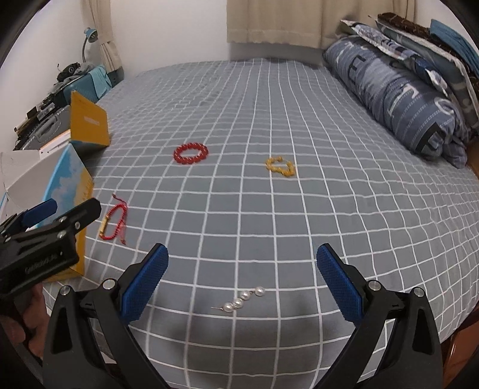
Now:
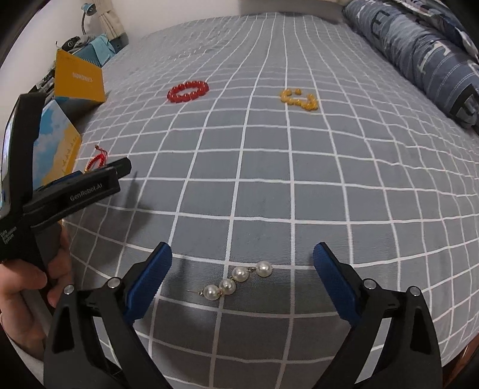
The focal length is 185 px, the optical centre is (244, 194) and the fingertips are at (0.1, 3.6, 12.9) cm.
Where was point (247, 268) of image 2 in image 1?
[249, 291]
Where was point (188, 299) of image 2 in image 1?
[212, 313]
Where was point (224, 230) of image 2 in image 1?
[232, 269]
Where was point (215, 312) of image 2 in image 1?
[231, 319]
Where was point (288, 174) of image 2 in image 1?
[272, 230]
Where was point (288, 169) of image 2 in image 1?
[272, 227]
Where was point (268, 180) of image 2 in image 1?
[259, 235]
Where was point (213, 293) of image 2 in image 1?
[229, 307]
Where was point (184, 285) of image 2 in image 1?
[209, 304]
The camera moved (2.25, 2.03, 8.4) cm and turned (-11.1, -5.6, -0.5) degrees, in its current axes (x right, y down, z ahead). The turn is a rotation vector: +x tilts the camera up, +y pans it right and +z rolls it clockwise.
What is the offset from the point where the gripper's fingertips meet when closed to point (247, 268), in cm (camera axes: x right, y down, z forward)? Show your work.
In image 1: (249, 291)
Lens distortion: significant, but it mostly cancels in the depth
Corrected for the turn = (249, 291) rotated by (11.1, 5.6, 0.5) degrees = (266, 250)
Shift in x = 266 - 247 = 19 px
Pixels from centre = 266 - 244 = 22 px
Depth = (focal length * move right - pixels from centre * move ahead) / shift = (185 * 2.25 - 22 * 8.4) / 19 = (416.25 - 184.8) / 19 = 231.45 / 19 = 12.2 cm
Right of the camera: about 0.2 cm
Down from the camera: about 5.2 cm
From the fingertips = (right, down, depth) - fingertips = (0.2, 5.2, 12.2) - (0.1, 3.6, 12.9) = (0.1, 1.6, -0.7) cm
Between the fingers? maybe
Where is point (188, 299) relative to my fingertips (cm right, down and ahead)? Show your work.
In image 1: (212, 313)
Lens distortion: significant, but it mostly cancels in the depth
Corrected for the turn = (212, 313) rotated by (11.1, 5.6, 0.5) degrees = (232, 266)
Shift in x = 232 - 188 = 44 px
Pixels from centre = 232 - 244 = -12 px
Depth = (focal length * move right - pixels from centre * move ahead) / shift = (185 * 2.25 - (-12) * 8.4) / 44 = (416.25 - (-100.8)) / 44 = 517.05 / 44 = 11.8 cm
Right of the camera: about -4.2 cm
Down from the camera: about 7.9 cm
From the fingertips = (right, down, depth) - fingertips = (-4.2, 7.9, 11.8) - (0.1, 3.6, 12.9) = (-4.3, 4.3, -1.1) cm
Between the fingers? no
